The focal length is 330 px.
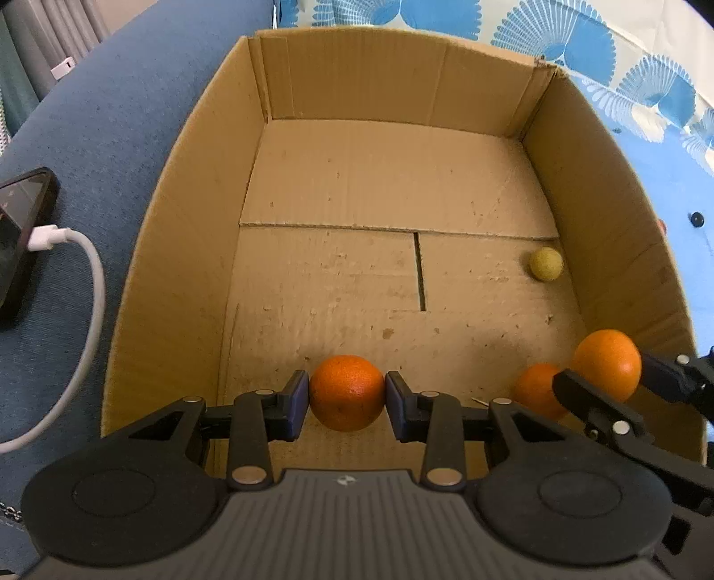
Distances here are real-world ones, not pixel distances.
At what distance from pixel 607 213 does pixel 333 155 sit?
234 millimetres

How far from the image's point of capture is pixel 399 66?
0.238 m

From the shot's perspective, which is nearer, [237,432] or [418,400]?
[237,432]

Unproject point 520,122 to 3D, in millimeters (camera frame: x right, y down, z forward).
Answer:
(178, -181, 274)

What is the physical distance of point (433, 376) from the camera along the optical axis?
0.679 ft

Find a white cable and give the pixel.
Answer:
[95, 314]

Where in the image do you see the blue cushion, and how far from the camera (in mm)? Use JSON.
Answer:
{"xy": [112, 134], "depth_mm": 140}

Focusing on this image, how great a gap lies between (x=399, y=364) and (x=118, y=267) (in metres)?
0.171

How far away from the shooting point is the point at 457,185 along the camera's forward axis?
0.884ft

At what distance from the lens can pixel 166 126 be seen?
6.49 inches

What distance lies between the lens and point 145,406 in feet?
0.388

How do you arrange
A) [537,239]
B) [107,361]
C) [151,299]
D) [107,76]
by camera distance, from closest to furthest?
[107,361], [151,299], [107,76], [537,239]

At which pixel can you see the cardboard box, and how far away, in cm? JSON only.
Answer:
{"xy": [188, 232], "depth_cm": 16.3}

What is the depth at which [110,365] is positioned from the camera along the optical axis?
100 mm

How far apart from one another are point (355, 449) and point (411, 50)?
0.310 m

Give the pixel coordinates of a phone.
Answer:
(22, 232)

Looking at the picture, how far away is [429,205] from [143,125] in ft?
0.726

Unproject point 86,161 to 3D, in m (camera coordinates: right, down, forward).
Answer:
(-0.143, -0.074, 0.127)

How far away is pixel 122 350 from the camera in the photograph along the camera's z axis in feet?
0.351

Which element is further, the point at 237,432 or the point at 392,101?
the point at 392,101

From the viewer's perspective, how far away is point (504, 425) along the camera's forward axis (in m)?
0.080
